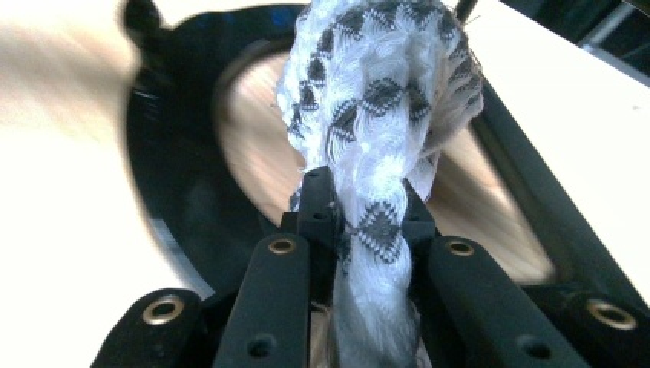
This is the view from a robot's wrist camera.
What distance is the patterned white cloth at pixel (384, 92) from the camera at? Roughly is fine. Answer: 8 cm
is the camera less than 30 cm away from the surface at (22, 34)
Write 1 for yes and 0 for no. Answer: 1
From this vantage point, how far off is the surface at (181, 216)? Roughly is fine. Answer: 13 cm
How much larger is the depth of the surface at (204, 197) than that of the surface at (373, 321)? Roughly is fine. Answer: 7 cm
how far apart the surface at (551, 49) and the patterned white cloth at pixel (384, 92)
Roughly is fine. Answer: 40 cm
Is the gap between the camera and the surface at (80, 270) smaller than 5 cm? Write 1 for yes and 0 for no. Answer: 0
